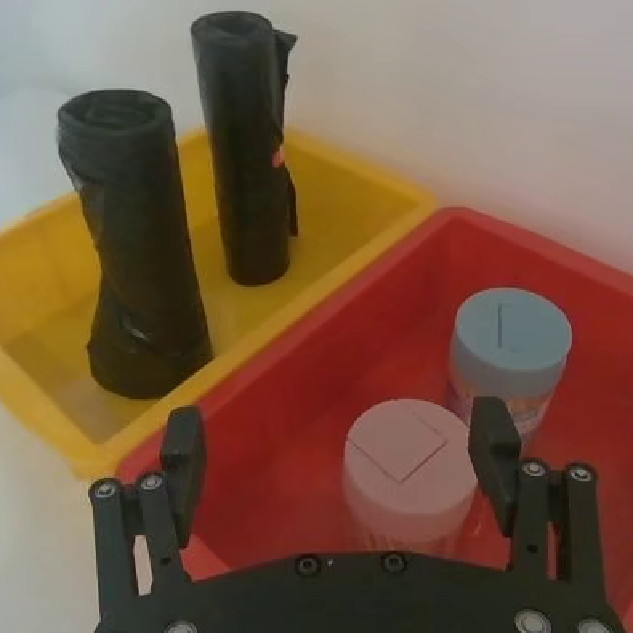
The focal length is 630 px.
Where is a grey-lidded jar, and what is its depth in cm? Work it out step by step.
Location: (513, 335)
Edges: (452, 338), (557, 381)
Span in the image = sqrt((557 - 452)^2 + (381 - 338)^2) = 113 px
Actual span ≈ 4.7 cm
Depth = focal length * actual span / span in the image = 630 * 4.7 / 113 = 26.2 cm
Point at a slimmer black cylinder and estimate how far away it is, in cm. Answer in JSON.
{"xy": [239, 50], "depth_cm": 30.8}
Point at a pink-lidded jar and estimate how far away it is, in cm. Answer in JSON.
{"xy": [411, 479], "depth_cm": 21.9}
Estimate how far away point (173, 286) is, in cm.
30.4
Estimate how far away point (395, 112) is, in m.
0.394
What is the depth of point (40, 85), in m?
0.678
